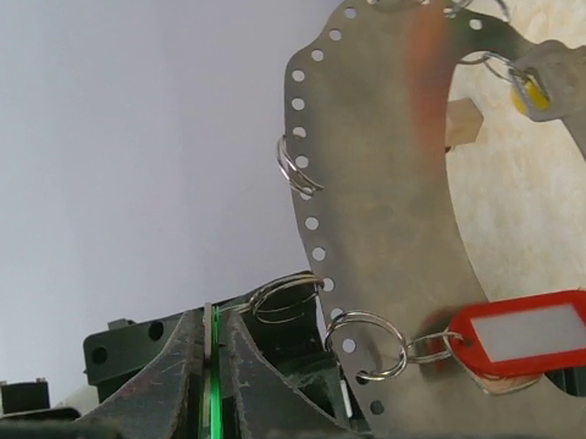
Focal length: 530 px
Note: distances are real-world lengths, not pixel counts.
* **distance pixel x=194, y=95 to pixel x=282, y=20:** 171 millimeters
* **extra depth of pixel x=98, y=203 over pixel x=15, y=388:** 511 millimeters
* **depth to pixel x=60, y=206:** 734 millimeters
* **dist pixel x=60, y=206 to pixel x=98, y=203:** 55 millimeters
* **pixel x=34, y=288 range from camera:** 726 millimeters
